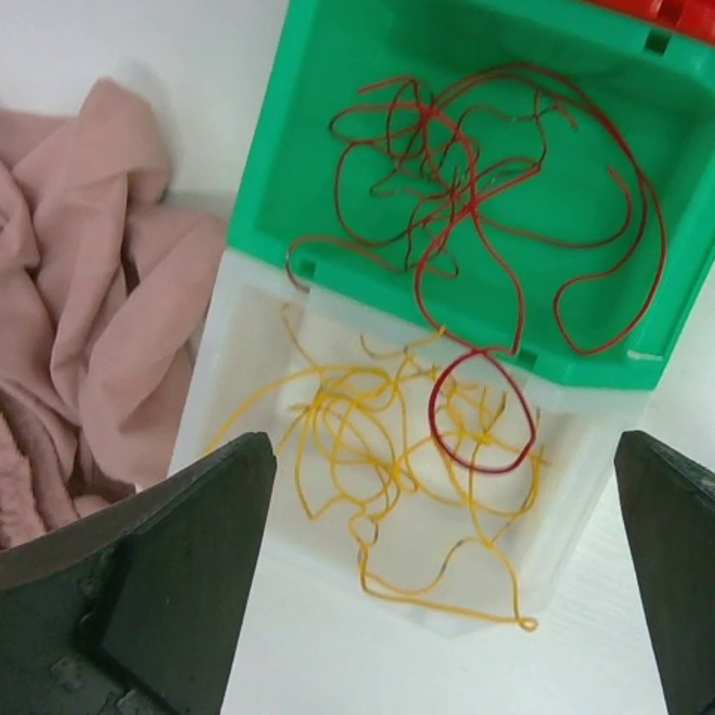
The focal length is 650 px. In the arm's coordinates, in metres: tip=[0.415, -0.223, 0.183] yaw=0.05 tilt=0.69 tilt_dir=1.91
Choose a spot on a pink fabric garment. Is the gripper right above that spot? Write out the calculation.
Pink fabric garment: pixel (12, 274)
Where the gripper would land: (501, 357)
Gap right in the picture: about -0.245 m
Gap up in the picture: about 0.025 m
Picture right, in the arm's axes = (cos(yaw), sin(yaw)) = (cos(0.05), sin(0.05)) = (0.999, 0.050)
Picture up, in the arm's axes = (-sin(yaw), cos(yaw)) = (-0.050, 0.999)
Move = gap right * picture right + gap up * picture up = -0.245 * (0.999, 0.050) + 0.025 * (-0.050, 0.999) = (-0.246, 0.013) m
Goal = tip + move = (0.415, -0.223) + (-0.246, 0.013) = (0.169, -0.210) m
Distance to move = sqrt((-0.246)^2 + 0.013^2) = 0.246 m
Lined up (within 0.02 m)? 0.246 >= 0.02, so no
